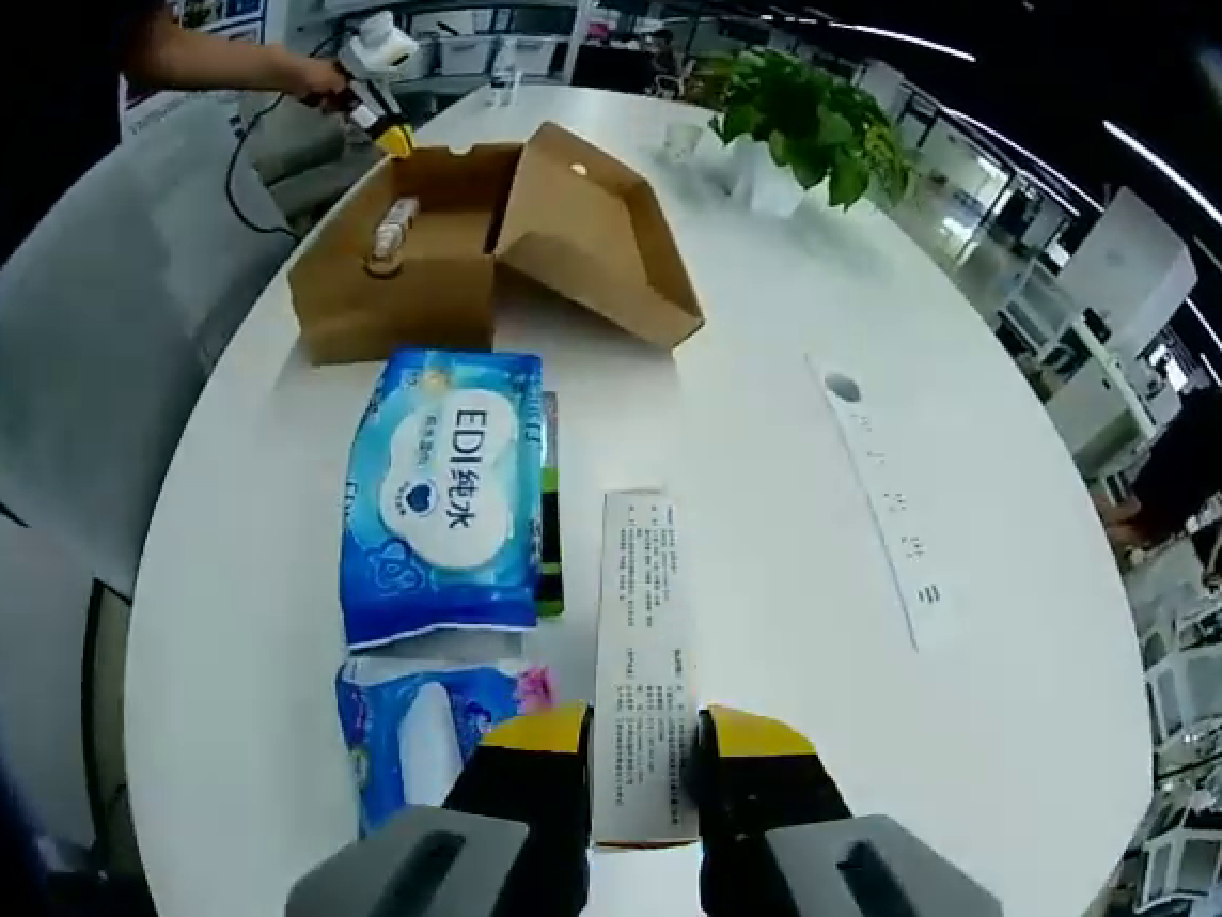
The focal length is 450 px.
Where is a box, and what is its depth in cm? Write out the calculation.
Pixel: (644, 667)
Opposite edges: (597, 670), (693, 670)
Span in pixels = 693 - 597 = 96 px
Actual span ≈ 2.6 cm
Depth = focal length · actual span / span in pixels = 450 · 2.6 / 96 = 12.2 cm
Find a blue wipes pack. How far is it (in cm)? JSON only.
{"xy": [445, 464], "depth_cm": 22.6}
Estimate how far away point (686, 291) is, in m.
0.344
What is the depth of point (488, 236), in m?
0.404
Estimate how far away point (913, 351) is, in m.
0.504
